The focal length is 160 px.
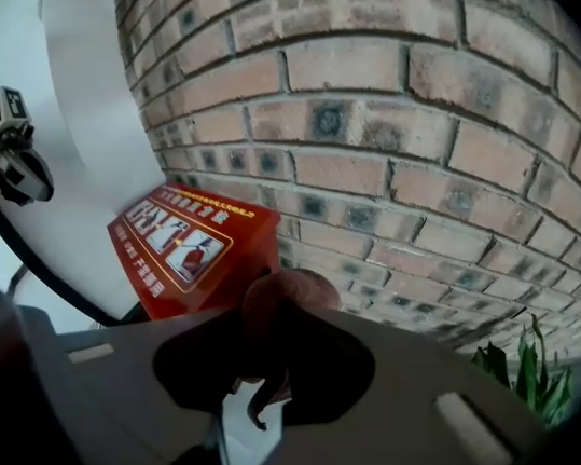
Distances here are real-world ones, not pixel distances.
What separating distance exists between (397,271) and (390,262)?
2.5 cm

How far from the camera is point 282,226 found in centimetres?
31.2

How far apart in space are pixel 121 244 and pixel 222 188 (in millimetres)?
228

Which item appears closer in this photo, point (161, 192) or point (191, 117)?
point (191, 117)

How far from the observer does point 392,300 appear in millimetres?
318

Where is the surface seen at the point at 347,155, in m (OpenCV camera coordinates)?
(0.069, -0.089, 0.178)

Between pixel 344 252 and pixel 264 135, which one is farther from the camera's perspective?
pixel 344 252

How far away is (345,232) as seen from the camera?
0.258 metres

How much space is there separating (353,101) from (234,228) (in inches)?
7.90

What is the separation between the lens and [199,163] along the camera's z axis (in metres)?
0.291

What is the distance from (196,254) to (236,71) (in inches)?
9.47

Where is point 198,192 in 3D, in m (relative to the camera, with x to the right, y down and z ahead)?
(-0.175, -0.076, 0.277)

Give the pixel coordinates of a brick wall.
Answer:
[411, 111]

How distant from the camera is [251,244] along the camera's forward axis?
18.6 cm

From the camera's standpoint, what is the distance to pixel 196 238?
19.7 centimetres

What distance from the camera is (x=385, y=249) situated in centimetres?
24.5

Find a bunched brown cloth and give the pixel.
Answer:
(288, 301)

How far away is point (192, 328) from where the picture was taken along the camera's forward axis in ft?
0.188

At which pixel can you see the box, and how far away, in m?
(195, 245), 0.189 m

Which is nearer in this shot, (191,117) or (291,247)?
(191,117)
